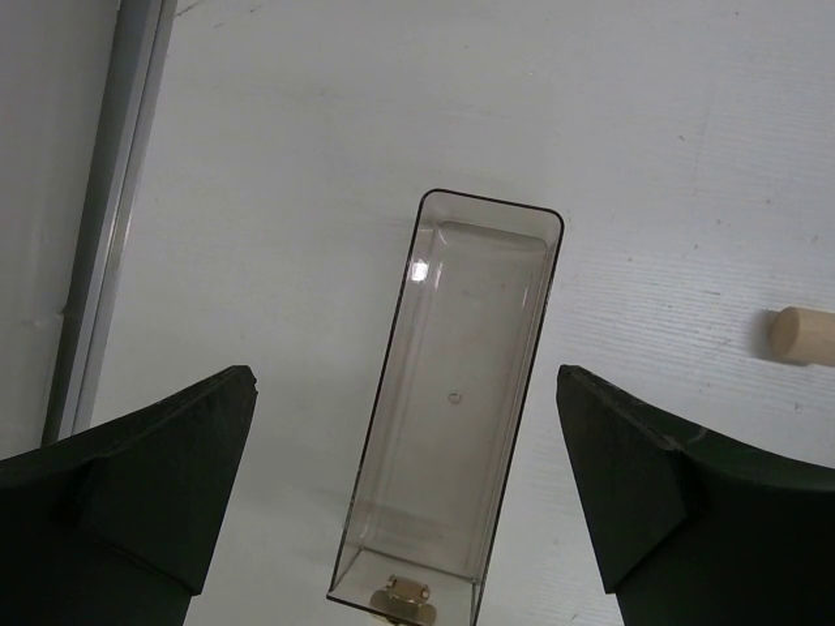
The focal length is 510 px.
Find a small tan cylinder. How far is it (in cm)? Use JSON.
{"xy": [801, 338], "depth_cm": 27.4}
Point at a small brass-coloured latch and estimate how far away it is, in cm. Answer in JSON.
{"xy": [405, 596], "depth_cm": 28.5}
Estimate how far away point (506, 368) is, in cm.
32.2
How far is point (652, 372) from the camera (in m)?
0.31
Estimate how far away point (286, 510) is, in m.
0.34
